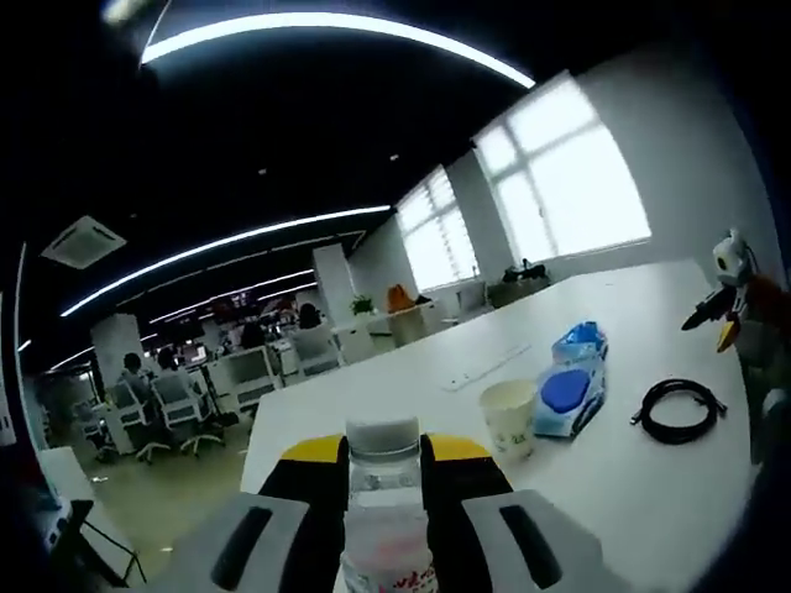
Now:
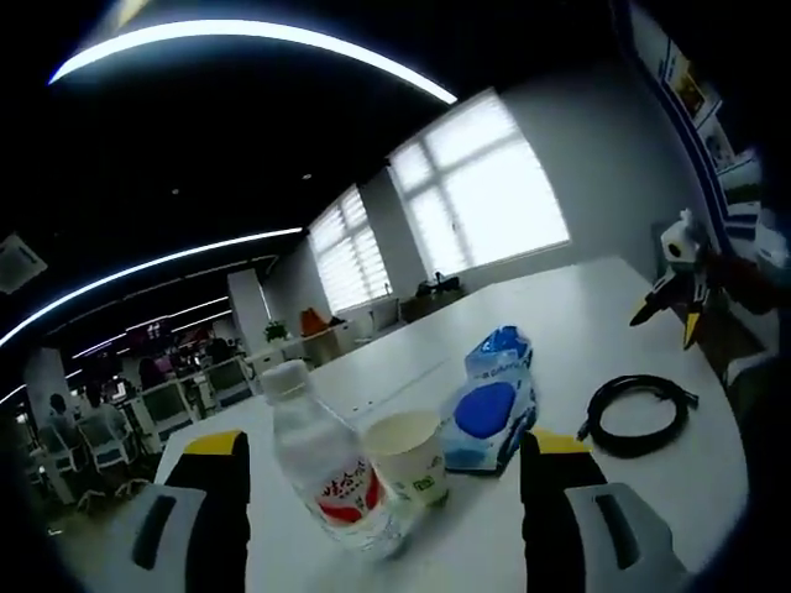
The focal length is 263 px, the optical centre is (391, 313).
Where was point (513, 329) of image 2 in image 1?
[594, 324]
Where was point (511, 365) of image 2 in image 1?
[589, 356]
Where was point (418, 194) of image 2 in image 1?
[505, 177]
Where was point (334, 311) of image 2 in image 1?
[421, 290]
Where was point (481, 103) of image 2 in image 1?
[559, 86]
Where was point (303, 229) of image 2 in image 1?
[390, 207]
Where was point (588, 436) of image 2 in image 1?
[639, 422]
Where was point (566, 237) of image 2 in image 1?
[648, 234]
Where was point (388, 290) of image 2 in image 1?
[475, 273]
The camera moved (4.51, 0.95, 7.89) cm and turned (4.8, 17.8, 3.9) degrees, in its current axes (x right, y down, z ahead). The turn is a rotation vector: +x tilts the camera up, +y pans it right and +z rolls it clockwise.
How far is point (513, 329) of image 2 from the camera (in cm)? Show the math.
Match in image 1: (594, 324)
Lens distortion: too large to triangulate
Depth ≈ 49.1 cm
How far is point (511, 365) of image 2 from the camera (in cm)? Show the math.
Match in image 1: (589, 356)
Lens distortion: too large to triangulate
Depth ≈ 37.5 cm
